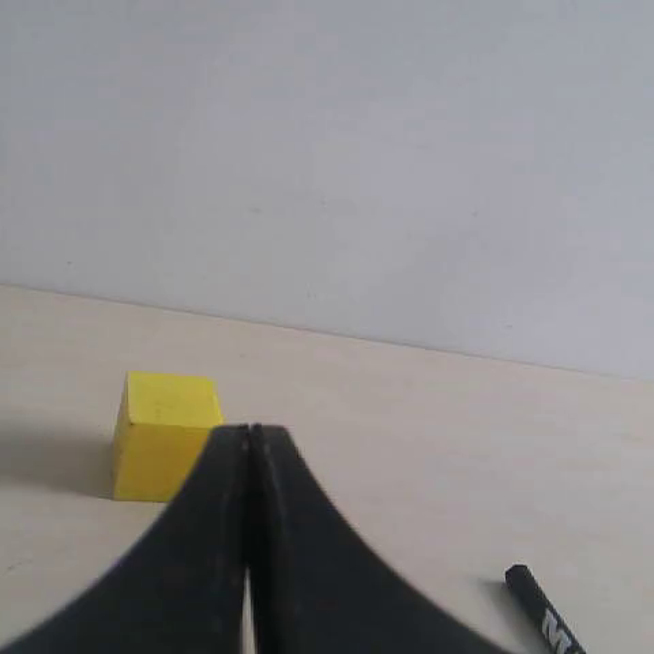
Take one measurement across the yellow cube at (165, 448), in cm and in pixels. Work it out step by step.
Real size ≈ 8.1 cm
Edges: (161, 500), (172, 375)
Size in pixels = √((172 − 161)² + (500 − 375)²) = 125 px
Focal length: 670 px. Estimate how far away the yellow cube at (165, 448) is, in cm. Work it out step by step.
Distance = focal length × real size ÷ size in pixels = 670 × 8.1 ÷ 125 = 43.4 cm
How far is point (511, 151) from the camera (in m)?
0.677
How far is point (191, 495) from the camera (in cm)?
9.0
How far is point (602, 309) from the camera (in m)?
0.776
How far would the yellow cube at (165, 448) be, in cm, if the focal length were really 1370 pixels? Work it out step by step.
Distance = focal length × real size ÷ size in pixels = 1370 × 8.1 ÷ 125 = 88.8 cm
